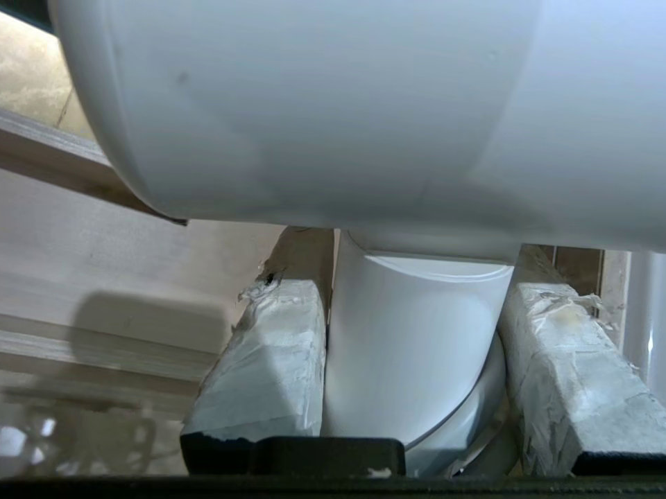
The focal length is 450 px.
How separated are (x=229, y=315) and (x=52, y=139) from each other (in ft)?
0.91

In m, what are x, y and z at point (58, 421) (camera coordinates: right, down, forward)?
(-0.416, 0.263, 0.717)

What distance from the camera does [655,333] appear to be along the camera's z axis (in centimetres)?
39.9

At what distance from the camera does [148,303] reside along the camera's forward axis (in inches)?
21.72

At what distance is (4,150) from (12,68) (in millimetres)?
356

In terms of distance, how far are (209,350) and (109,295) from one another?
131mm

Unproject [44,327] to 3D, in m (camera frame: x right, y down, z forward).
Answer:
(-0.299, 0.081, 0.492)

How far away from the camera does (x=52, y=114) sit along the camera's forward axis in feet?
2.48

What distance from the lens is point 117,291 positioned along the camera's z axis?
53.9 cm

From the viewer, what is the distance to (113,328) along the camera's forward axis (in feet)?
1.75

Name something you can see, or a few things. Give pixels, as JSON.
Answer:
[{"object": "white hair dryer", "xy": [411, 118]}]

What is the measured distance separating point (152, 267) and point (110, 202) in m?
0.09

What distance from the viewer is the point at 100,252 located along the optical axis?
535 millimetres

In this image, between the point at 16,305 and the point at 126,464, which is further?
the point at 126,464

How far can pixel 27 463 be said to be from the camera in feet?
2.28

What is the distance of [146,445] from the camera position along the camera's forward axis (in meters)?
0.77

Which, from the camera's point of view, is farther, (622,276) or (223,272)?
(223,272)

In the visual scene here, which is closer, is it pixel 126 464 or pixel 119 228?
pixel 119 228
